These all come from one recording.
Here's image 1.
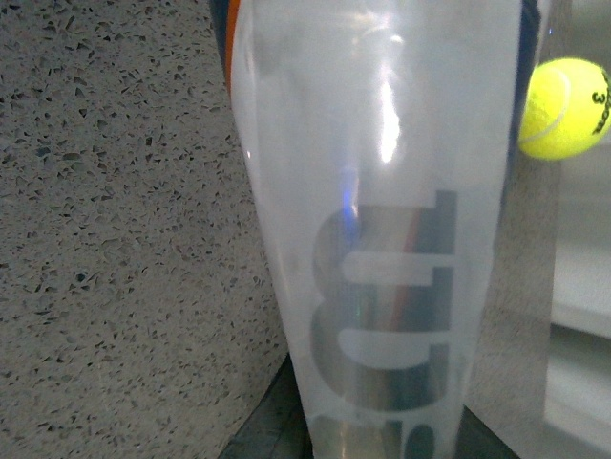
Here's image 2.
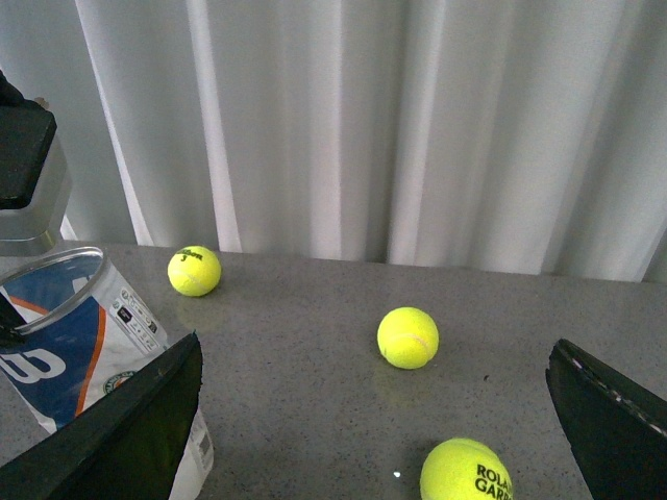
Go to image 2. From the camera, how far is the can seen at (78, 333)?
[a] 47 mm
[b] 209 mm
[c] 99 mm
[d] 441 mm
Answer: b
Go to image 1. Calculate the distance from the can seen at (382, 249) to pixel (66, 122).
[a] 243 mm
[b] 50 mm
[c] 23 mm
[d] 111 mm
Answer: d
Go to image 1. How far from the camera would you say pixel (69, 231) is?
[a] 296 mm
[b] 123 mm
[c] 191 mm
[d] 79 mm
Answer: b
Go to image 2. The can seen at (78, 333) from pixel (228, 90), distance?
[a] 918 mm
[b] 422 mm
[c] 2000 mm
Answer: b
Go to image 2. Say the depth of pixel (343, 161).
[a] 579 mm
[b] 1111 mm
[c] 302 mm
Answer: a
